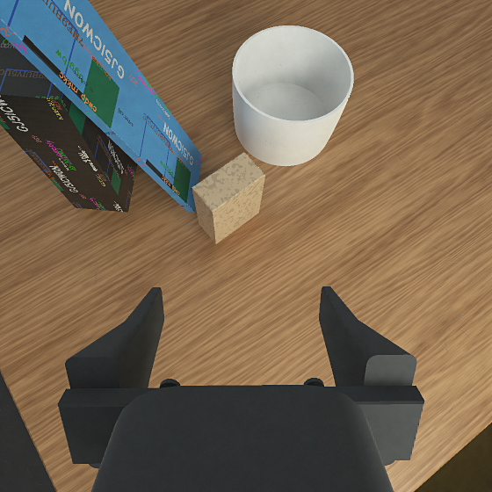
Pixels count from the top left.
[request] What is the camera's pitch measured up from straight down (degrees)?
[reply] 19 degrees.
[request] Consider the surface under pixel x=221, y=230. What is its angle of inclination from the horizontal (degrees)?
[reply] 90 degrees.
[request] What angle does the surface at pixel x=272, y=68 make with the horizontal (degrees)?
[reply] 87 degrees.
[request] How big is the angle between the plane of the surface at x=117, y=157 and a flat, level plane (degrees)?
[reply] 90 degrees.
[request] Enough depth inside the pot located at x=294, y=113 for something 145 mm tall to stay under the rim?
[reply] No.
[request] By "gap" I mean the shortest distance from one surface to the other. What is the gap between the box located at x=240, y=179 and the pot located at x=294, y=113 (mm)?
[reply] 43 mm.
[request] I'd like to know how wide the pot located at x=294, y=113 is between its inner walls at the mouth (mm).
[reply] 111 mm.
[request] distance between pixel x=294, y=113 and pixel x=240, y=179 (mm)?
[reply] 160 mm.
